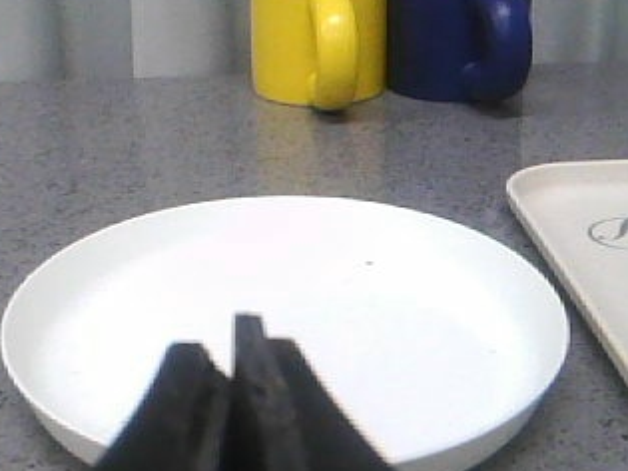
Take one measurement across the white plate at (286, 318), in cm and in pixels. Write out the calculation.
Real size ~ 18.1 cm
Edges: (2, 315), (564, 356)
Size in the image = sqrt((564 - 2)**2 + (356 - 315)**2) = 563 px
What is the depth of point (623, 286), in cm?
36.5
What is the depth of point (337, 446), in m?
0.092
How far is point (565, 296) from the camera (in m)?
0.369
